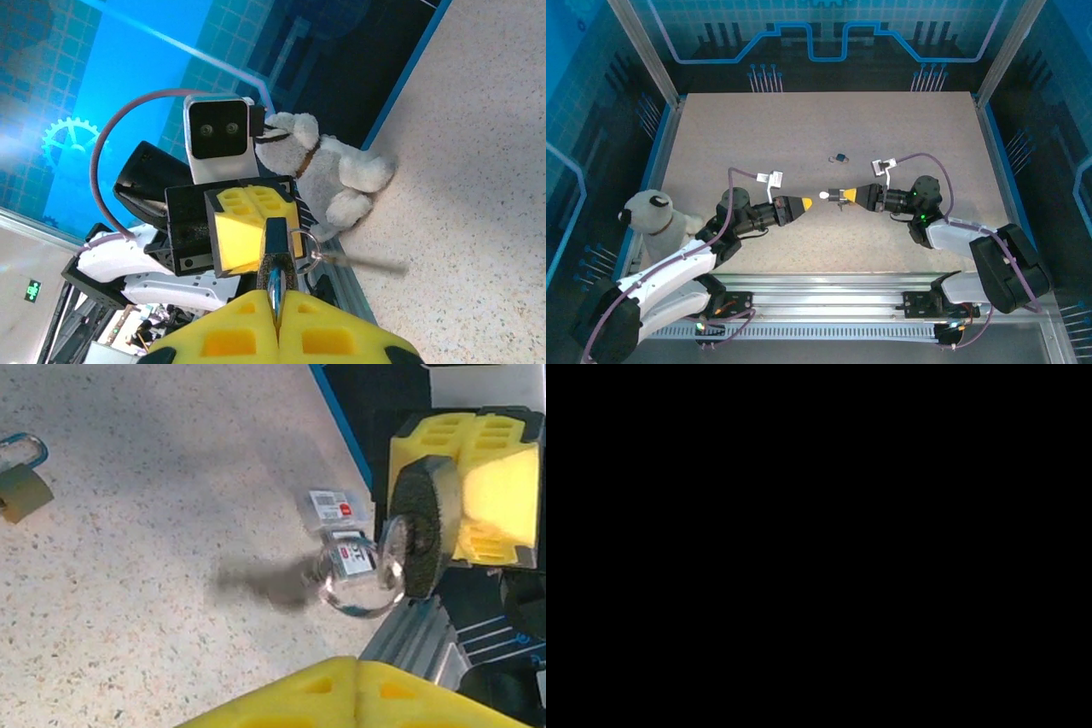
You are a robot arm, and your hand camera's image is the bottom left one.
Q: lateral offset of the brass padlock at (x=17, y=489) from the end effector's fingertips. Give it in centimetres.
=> Left: 16.8 centimetres.
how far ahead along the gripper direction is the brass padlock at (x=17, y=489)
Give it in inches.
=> 6.6 inches.
